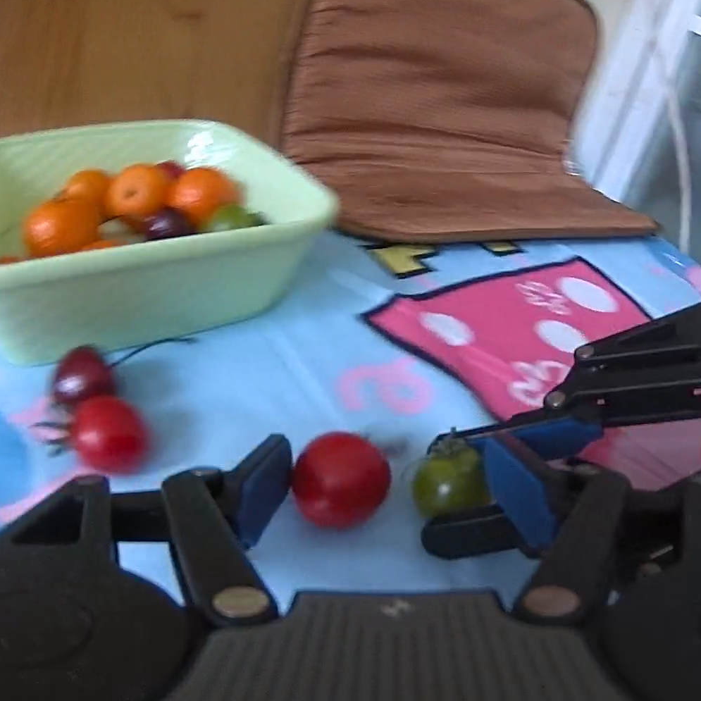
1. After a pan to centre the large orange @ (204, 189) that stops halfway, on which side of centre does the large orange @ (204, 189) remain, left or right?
left
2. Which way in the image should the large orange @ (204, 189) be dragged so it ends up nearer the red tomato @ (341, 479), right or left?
right
